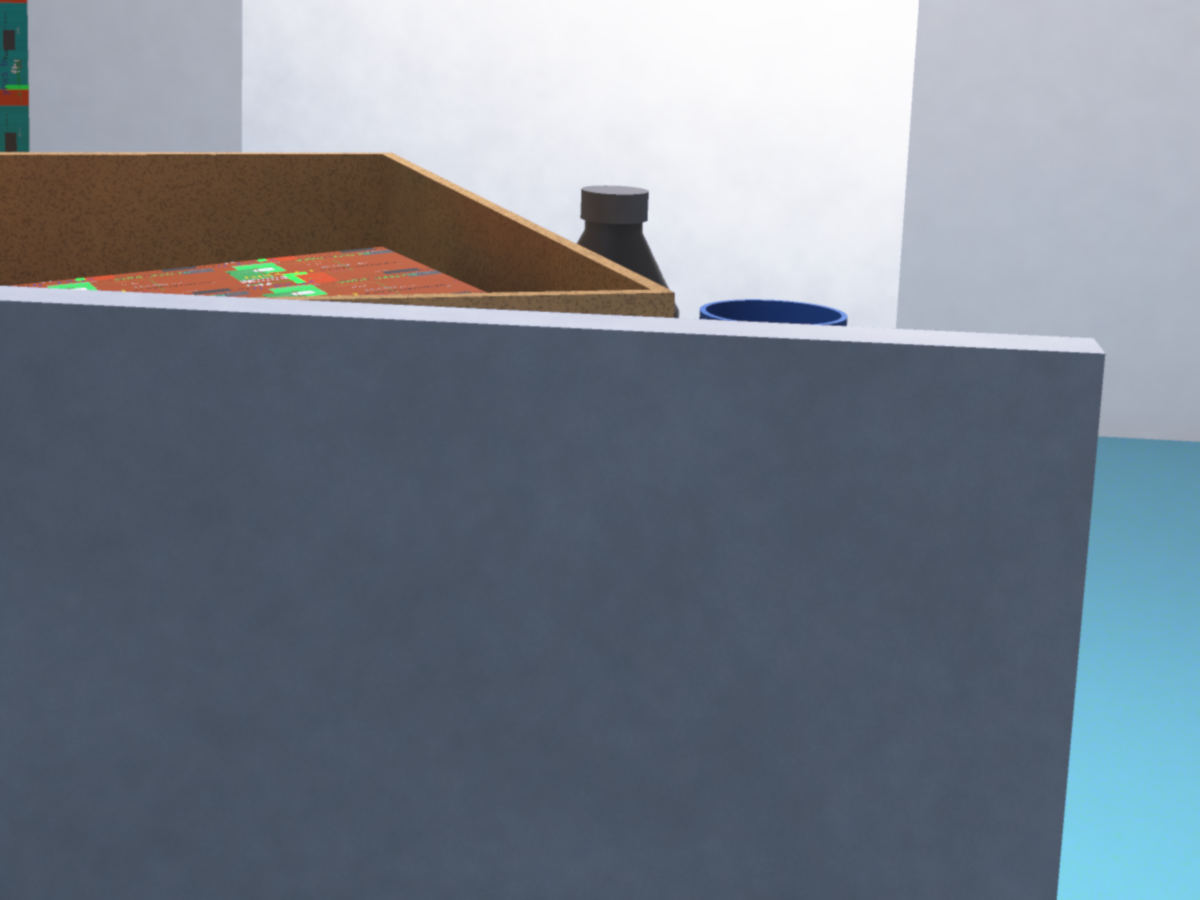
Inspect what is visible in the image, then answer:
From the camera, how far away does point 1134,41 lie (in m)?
4.437

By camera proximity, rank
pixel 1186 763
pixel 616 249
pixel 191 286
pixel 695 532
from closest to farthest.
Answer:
pixel 695 532, pixel 191 286, pixel 616 249, pixel 1186 763

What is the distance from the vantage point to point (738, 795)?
633 millimetres

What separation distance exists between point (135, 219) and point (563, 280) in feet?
1.031

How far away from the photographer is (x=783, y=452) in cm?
61.2

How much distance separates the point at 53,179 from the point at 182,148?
3.514m

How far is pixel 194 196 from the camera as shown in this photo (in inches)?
46.76

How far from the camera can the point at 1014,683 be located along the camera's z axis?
0.622 metres

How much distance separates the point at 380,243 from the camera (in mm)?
1223

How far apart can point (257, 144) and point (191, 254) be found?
1.440 m

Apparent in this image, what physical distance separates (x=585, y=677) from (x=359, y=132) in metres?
2.024

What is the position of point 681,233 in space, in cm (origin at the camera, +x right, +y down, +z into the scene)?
(8.6, -23.0, 260.5)

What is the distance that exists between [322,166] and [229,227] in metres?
0.055

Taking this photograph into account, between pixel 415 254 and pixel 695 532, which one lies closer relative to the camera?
pixel 695 532

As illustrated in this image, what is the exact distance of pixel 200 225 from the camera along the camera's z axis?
1192 millimetres

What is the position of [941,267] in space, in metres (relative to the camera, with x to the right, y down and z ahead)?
(0.633, -0.338, 4.557)

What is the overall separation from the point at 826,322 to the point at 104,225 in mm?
385

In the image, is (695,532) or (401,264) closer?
(695,532)

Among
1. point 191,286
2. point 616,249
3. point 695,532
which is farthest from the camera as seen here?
point 616,249

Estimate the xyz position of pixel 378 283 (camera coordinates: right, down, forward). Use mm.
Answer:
(-88, -66, 979)

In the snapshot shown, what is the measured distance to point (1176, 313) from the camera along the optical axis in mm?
4544

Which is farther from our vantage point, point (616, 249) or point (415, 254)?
point (415, 254)

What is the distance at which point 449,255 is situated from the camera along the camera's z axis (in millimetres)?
1105
